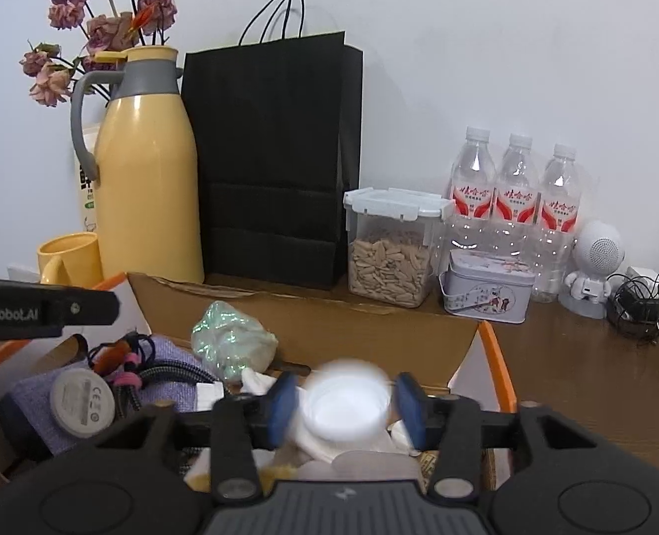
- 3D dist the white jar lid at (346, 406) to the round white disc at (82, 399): 14.9cm.
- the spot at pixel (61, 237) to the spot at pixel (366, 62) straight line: 50.6cm.
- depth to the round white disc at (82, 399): 16.2cm.
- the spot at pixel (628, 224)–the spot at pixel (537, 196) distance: 18.4cm.
